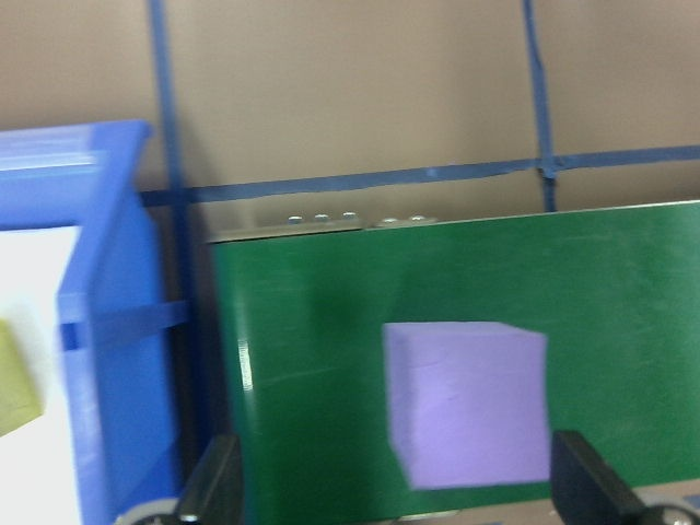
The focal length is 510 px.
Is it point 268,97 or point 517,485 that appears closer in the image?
point 517,485

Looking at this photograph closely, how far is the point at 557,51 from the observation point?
1.115 feet

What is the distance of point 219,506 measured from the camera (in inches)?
4.68

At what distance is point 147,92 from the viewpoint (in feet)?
1.143

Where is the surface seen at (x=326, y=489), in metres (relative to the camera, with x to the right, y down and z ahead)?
(-0.015, 0.121, 0.270)

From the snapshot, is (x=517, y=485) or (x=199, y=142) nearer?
(x=517, y=485)

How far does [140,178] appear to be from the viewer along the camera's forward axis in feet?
1.131

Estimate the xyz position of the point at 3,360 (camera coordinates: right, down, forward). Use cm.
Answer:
(-21.1, 5.9, 30.4)

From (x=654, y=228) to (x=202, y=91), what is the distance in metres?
0.294

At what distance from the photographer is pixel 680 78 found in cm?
33.9

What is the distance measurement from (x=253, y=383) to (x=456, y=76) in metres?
0.237

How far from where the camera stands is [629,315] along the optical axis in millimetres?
276

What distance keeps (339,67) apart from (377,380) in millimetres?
210

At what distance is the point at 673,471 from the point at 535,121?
223 mm

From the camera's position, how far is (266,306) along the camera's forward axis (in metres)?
0.271

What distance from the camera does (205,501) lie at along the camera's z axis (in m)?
0.110
